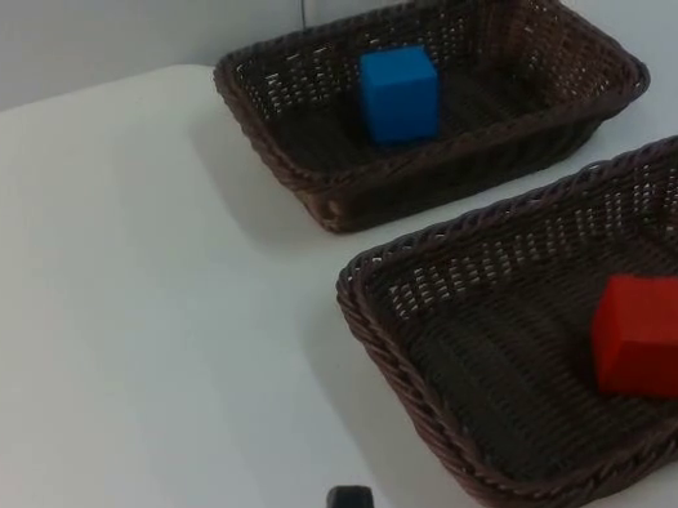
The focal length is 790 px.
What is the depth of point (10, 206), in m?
0.623
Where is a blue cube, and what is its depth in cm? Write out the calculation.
Location: (401, 83)
Edges: (393, 49), (407, 140)
Size in pixels = sqrt((407 - 393)**2 + (140 - 49)**2) = 92 px
Real size ~ 7.0 cm
Depth = focal length * real size / size in pixels = 790 * 7.0 / 92 = 60.1 cm
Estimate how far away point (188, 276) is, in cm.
56.3
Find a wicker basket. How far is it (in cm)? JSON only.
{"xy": [532, 78], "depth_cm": 66.8}
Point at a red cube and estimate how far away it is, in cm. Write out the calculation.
Location: (652, 341)
Edges: (649, 397), (655, 277)
Size in pixels = sqrt((655 - 649)**2 + (397 - 277)**2) = 120 px
Real size ~ 6.9 cm
Depth = focal length * real size / size in pixels = 790 * 6.9 / 120 = 45.4 cm
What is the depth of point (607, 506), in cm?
43.1
